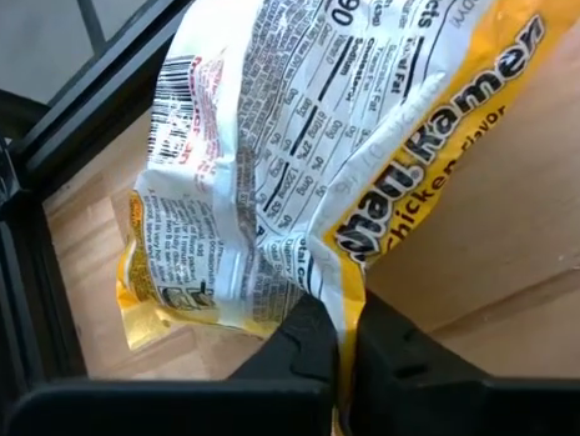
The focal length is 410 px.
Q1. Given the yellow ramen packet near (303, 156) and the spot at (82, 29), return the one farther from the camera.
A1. The spot at (82, 29)

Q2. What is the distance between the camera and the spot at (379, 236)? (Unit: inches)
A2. 3.3 inches

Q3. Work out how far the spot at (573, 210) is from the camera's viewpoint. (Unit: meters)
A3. 0.103 meters

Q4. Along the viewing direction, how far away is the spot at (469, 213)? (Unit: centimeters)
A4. 11.4 centimeters

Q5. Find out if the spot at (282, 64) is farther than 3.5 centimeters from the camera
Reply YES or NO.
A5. YES

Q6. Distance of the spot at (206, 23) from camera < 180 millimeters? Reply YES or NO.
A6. YES

